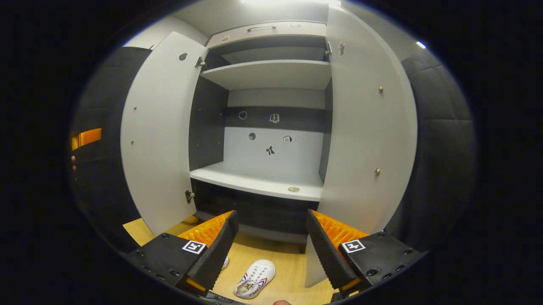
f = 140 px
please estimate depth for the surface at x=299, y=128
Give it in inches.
Close to 23.5 in.
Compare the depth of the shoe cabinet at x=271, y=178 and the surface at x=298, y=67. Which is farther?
the shoe cabinet at x=271, y=178
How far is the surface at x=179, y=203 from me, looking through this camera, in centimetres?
37.7 cm.
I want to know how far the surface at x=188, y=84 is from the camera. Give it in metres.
0.361 m, roughly.
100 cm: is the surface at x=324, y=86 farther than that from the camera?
Nope
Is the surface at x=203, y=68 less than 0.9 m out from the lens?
Yep
